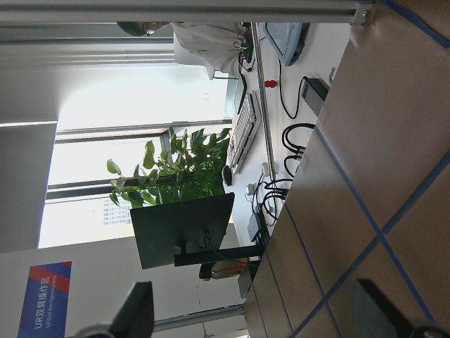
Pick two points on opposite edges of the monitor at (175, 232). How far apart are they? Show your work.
True span ≈ 30.7 cm
Opposite edges: (136, 239), (227, 224)
Apparent span = √((227 − 136)² + (239 − 224)²) = 92 px
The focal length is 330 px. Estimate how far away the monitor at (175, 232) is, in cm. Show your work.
Distance from the camera = focal length × true span ÷ apparent span = 330 × 30.7 ÷ 92 = 110.1 cm
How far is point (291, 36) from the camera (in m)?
0.772
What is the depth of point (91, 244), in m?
2.624
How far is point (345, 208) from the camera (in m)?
0.544
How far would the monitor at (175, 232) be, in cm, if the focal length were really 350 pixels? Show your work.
Distance from the camera = focal length × true span ÷ apparent span = 350 × 30.7 ÷ 92 = 116.8 cm
